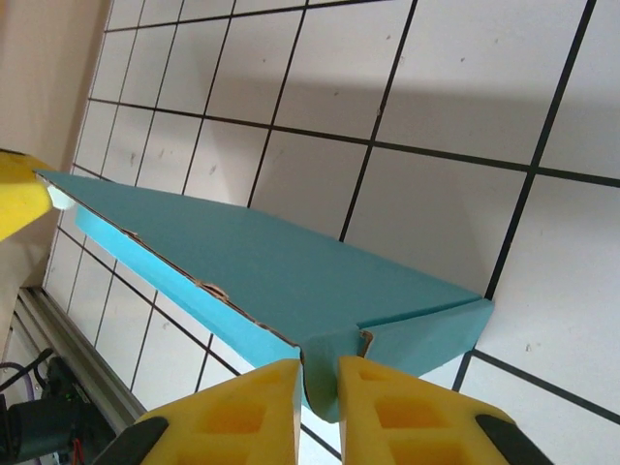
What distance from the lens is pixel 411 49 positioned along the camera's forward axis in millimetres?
246

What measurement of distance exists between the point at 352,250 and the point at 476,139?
0.095m

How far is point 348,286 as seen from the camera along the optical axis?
0.144m

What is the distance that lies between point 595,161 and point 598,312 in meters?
0.071

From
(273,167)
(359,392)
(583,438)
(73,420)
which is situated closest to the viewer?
(359,392)

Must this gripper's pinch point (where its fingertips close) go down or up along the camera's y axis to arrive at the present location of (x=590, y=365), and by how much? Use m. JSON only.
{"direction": "down", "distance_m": 0.024}

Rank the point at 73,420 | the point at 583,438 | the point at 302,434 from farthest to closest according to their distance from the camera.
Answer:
the point at 73,420, the point at 302,434, the point at 583,438

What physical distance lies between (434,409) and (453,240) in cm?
16.3

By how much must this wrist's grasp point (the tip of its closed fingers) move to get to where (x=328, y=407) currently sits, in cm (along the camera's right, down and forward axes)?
(0.3, 0.8, 0.2)

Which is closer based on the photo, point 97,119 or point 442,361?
point 442,361

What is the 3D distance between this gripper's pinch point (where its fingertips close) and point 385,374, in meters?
0.021

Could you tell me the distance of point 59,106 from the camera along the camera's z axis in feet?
2.035

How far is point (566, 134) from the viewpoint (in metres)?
0.188

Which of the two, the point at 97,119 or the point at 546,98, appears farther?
the point at 97,119

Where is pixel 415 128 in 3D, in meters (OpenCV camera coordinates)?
(0.066, -0.067, 0.238)

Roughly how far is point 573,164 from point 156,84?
429 mm

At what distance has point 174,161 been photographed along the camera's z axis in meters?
0.402

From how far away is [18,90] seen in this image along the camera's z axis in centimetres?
57.9

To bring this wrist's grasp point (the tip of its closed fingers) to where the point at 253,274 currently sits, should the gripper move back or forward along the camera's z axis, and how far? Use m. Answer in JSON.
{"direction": "forward", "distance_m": 0.039}

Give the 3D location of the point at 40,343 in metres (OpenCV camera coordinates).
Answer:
(-0.405, 0.161, 0.569)

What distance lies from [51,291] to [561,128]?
25.94 inches

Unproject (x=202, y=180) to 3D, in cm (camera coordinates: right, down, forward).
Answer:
(-10.3, -5.4, 36.8)

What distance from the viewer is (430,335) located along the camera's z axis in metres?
0.139

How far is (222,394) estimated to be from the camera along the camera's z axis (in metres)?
0.072

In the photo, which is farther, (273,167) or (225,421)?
(273,167)

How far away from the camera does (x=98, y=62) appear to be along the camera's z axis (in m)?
0.562

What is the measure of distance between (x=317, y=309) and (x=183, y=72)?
38.7cm
